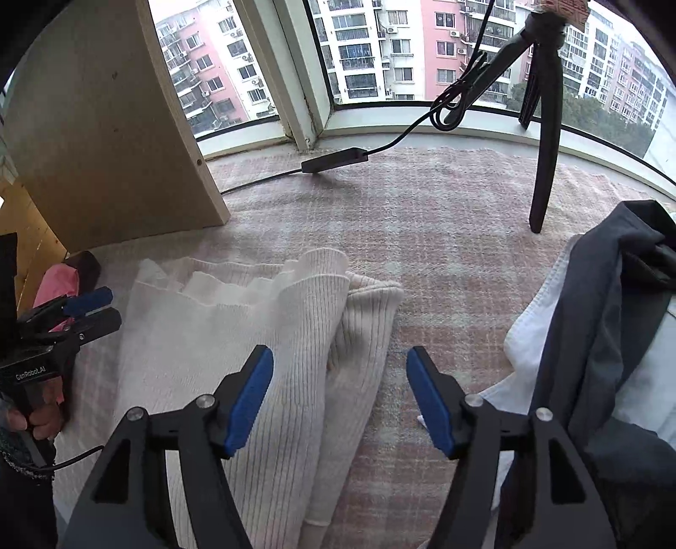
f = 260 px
Operator: distance camera the surface at (192, 136)
Reply in plain English.
Robot: I'd estimate 185mm.
Operator: Next: depth of the surface at (473, 182) minus depth of the surface at (412, 293). Reply in plain English.
Robot: 37mm more distance.
Operator: How far from the camera would you say the surface at (142, 169) is? Reply in plain English.
Robot: Its depth is about 196mm.
Operator: Estimate the real-world distance between the surface at (159, 388) and the surface at (142, 169). Reply in plain English.
Robot: 220mm
Operator: Tell me how far into the scene the surface at (159, 388) sits, measured from the camera. Reply in plain English.
Robot: The depth is 173mm.
Operator: Who is nearer to the camera, the surface at (363, 393) or the surface at (310, 384)? Reply in plain English.
Robot: It looks like the surface at (310, 384) is nearer.
Operator: Give an estimate of the distance between the surface at (192, 136) and the surface at (473, 182). Reply in plain English.
Robot: It comes to 279mm.
